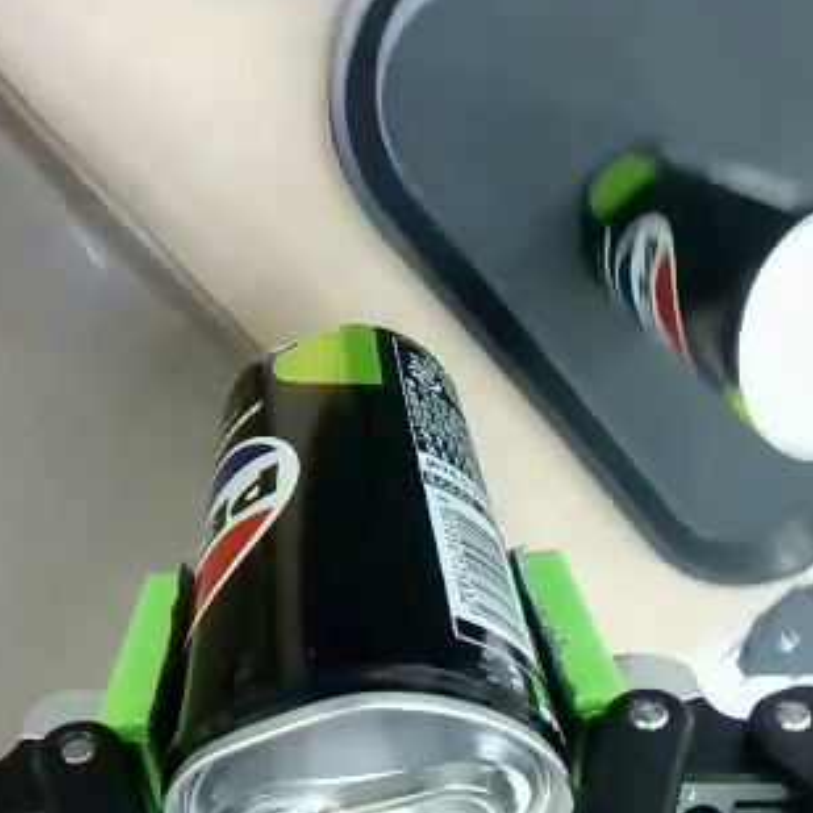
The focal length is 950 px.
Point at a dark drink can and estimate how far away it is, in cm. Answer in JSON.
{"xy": [367, 745], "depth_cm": 9.5}
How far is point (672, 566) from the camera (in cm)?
34.0
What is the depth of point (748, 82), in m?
0.277
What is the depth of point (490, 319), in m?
0.294
